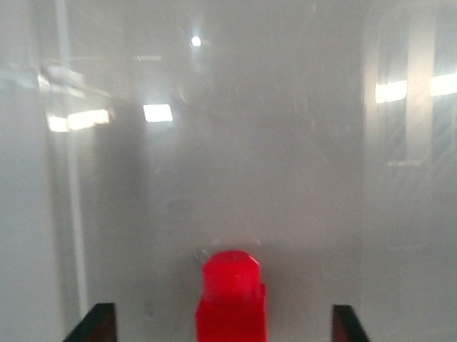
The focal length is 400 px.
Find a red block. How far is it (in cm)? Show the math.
Location: (230, 338)
Opposite edges: (196, 320), (267, 319)
Size in pixels = √((267 − 196)² + (320 − 319)²) = 71 px
True size ≈ 3.1 cm
Depth = focal length × true size / size in pixels = 400 × 3.1 / 71 = 17.5 cm
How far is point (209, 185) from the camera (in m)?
0.204
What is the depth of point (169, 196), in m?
0.206
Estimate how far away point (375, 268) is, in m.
0.205
